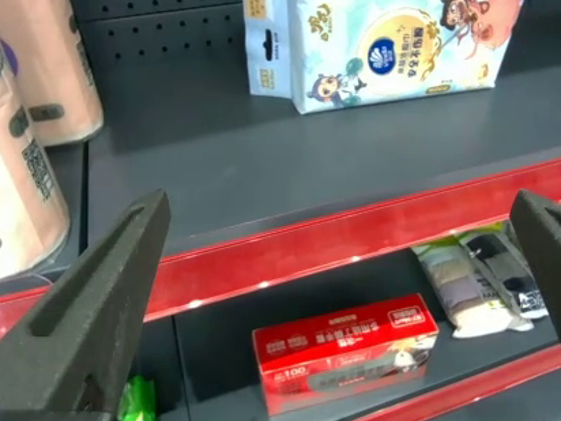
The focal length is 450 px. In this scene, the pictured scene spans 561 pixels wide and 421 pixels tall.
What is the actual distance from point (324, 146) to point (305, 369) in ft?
1.03

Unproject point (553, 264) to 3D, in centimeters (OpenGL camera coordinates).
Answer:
(6.7, -1.3, -10.5)

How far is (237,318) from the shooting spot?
76.7cm

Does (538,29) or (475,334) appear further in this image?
(475,334)

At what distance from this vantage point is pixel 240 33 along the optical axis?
52.9 cm

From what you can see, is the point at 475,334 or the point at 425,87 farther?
the point at 475,334

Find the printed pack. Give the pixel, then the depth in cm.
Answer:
(387, 40), 38.2 cm

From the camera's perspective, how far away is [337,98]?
0.41m

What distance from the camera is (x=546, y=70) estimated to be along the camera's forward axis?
47.2 centimetres

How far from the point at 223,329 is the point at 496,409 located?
671 millimetres

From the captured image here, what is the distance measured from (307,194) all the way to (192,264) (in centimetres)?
9.7

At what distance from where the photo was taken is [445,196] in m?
0.34

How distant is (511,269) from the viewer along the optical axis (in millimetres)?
714

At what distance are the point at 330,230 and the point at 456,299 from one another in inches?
19.16

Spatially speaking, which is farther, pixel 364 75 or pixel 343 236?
pixel 364 75

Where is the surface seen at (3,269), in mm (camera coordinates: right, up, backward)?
(-171, -37, -288)

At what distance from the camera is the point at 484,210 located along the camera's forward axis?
0.35 meters

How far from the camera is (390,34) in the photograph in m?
0.38
